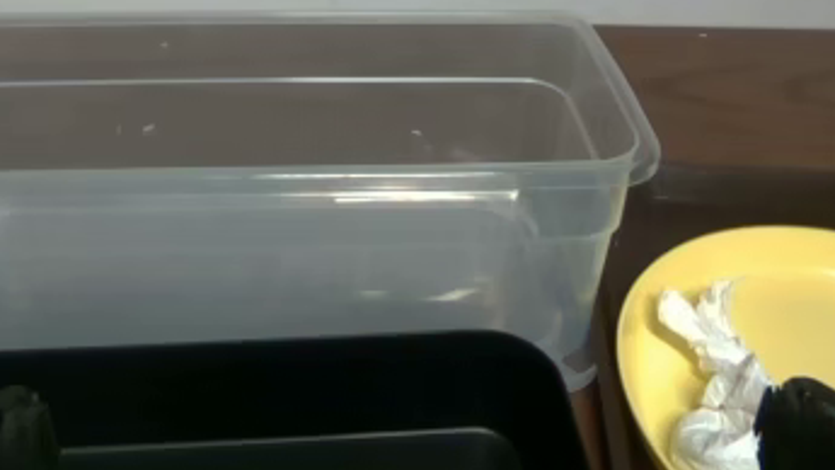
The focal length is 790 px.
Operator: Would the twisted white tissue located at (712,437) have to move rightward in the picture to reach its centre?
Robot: No
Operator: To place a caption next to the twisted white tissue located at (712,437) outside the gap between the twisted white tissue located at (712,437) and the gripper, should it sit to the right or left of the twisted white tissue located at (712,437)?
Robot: Right
